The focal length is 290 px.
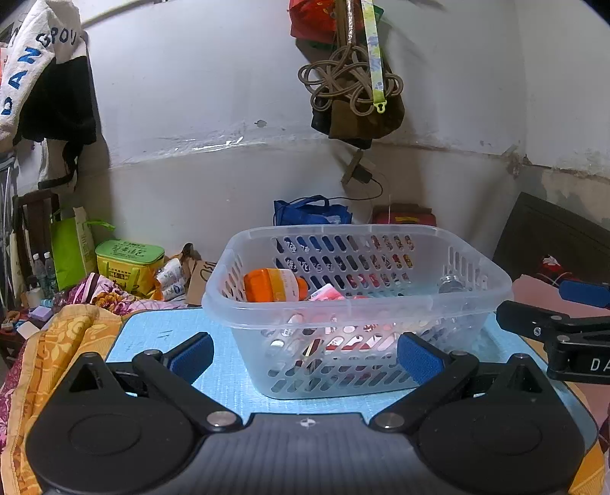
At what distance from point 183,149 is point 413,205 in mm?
896

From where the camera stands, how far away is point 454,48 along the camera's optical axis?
75.9 centimetres

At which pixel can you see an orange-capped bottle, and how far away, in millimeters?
(274,285), 307 millimeters

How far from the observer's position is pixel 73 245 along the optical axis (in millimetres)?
768

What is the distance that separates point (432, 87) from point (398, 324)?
1.062 metres

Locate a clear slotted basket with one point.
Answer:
(430, 302)

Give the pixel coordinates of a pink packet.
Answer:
(327, 294)

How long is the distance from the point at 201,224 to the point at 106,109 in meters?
0.635

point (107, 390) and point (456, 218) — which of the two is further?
point (456, 218)

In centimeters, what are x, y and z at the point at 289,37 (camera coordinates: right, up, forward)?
(-5.1, 81.1, 74.8)

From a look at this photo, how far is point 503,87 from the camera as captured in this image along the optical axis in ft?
2.685

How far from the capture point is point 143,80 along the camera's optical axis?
0.750 meters

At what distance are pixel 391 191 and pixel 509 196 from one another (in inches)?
24.57

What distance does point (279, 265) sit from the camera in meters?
0.370

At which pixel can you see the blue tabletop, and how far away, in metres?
(225, 374), 0.298 metres

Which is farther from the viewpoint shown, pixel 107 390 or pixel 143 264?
pixel 143 264

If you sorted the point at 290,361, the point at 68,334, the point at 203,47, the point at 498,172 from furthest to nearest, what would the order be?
the point at 498,172 → the point at 203,47 → the point at 68,334 → the point at 290,361

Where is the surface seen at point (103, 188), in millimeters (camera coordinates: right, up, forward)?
(-806, 326, 896)

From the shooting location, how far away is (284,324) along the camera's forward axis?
0.640ft

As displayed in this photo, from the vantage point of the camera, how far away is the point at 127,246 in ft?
3.111

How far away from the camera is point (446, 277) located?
328 mm
